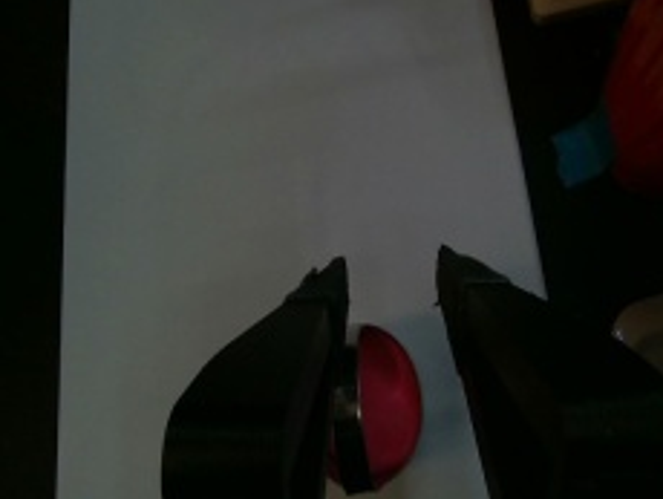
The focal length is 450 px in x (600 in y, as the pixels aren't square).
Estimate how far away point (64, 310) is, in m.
0.243
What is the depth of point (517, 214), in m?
0.225
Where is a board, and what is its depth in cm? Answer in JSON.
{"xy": [260, 174], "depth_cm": 24.4}
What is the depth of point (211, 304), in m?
0.235
